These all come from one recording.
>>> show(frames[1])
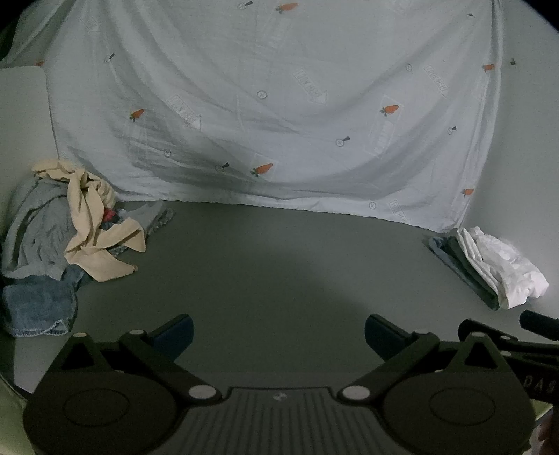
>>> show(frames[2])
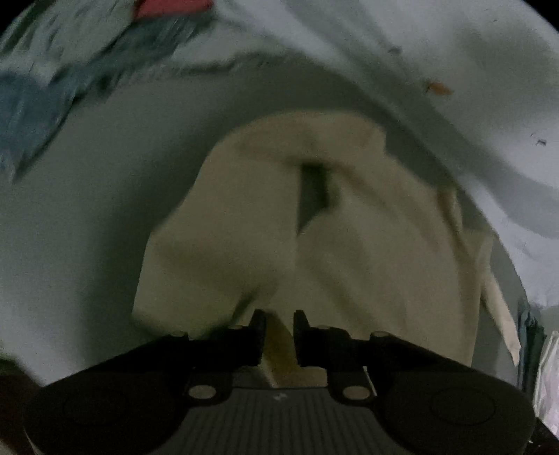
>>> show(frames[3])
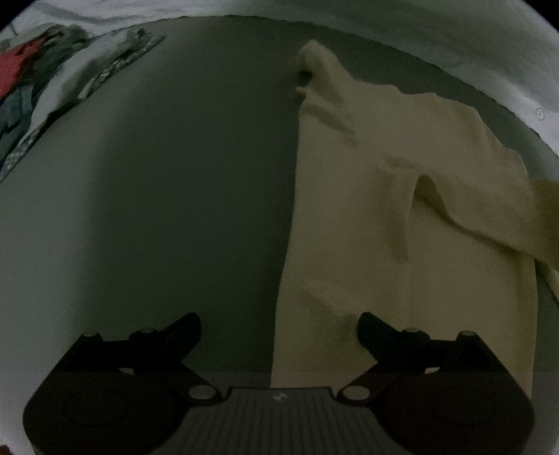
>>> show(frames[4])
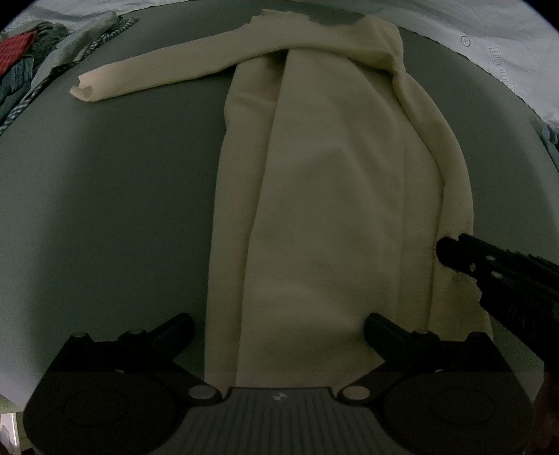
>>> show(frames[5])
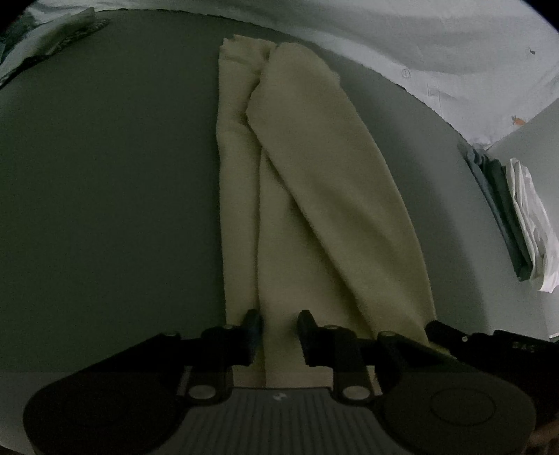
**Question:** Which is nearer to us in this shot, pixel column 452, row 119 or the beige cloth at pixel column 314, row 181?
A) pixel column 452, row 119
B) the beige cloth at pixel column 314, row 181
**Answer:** B

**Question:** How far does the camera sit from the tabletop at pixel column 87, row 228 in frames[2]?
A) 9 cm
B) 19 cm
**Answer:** B

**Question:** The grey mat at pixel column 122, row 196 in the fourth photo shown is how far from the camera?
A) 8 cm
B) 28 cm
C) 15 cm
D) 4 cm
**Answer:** C

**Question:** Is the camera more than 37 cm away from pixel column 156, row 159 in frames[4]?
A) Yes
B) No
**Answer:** B

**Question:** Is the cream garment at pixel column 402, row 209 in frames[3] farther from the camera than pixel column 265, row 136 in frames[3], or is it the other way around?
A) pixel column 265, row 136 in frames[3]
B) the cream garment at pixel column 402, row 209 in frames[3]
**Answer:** A

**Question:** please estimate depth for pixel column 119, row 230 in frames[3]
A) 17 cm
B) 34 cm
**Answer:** A

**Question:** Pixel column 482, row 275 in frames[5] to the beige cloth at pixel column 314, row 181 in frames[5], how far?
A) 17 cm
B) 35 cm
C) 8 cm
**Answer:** B

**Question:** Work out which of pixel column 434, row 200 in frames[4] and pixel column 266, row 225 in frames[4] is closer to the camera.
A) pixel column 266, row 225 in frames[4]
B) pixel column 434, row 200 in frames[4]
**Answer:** A

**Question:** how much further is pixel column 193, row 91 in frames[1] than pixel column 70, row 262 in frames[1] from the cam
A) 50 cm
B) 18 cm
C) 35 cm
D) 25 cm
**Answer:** D

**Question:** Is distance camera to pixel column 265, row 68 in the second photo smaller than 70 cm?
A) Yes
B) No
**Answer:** A

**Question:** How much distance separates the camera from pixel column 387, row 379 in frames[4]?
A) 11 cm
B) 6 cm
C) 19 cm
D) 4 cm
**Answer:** B

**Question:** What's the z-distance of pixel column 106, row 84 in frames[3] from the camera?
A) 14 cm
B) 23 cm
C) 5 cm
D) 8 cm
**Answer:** B

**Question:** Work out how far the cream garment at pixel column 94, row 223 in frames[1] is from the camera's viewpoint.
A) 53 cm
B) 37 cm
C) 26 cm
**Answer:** A

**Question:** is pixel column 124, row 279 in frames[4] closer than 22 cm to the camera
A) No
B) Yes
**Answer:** B

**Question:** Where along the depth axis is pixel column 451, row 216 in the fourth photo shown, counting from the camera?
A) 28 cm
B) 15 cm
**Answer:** B

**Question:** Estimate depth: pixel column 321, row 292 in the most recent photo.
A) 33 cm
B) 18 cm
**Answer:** B

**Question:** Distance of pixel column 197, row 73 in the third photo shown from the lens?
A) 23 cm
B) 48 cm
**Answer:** A

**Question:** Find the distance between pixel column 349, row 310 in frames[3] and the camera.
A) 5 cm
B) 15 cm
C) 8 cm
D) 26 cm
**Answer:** B

